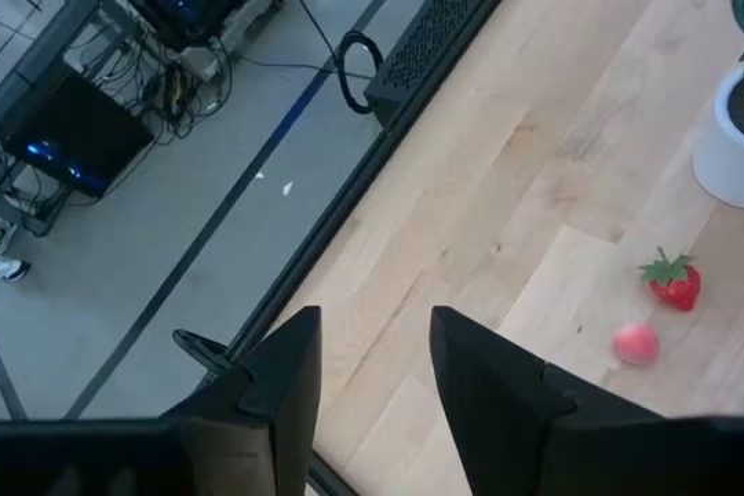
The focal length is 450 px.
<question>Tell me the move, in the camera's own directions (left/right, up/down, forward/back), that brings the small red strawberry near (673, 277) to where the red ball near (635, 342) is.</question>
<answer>Left by 3.1 cm, then down by 4.8 cm, then back by 0.4 cm.</answer>
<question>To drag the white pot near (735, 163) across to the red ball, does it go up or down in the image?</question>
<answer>Down.</answer>
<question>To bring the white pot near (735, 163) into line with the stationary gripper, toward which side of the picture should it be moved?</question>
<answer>Left.</answer>
